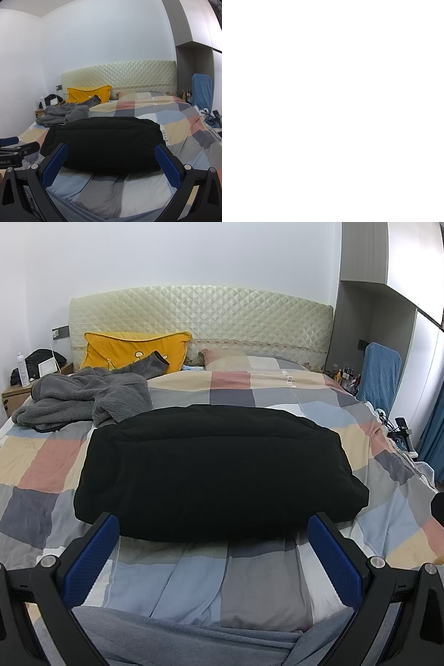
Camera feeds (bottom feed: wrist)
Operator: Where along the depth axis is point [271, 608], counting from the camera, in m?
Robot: 0.277
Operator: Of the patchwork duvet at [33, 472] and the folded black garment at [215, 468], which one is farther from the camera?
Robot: patchwork duvet
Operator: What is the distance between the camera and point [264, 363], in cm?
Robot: 114.5
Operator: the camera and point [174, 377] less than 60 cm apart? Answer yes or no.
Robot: No.
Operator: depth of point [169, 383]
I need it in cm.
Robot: 90.1
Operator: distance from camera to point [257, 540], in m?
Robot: 0.384
